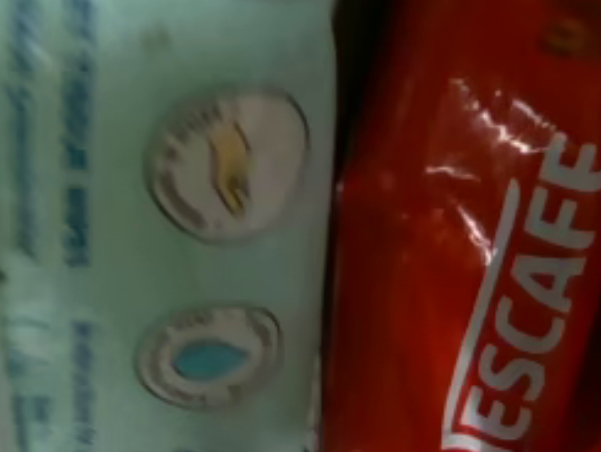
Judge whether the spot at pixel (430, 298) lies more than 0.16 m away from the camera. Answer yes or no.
no
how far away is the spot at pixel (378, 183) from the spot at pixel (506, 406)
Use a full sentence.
A string stretched from the spot at pixel (506, 406) to the spot at pixel (378, 183) would measure 0.028 m.
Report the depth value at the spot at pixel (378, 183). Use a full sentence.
The scene depth at the spot at pixel (378, 183) is 0.071 m.
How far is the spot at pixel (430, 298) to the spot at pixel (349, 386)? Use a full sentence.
Taking depth into account, the spot at pixel (430, 298) and the spot at pixel (349, 386) are 0.012 m apart.
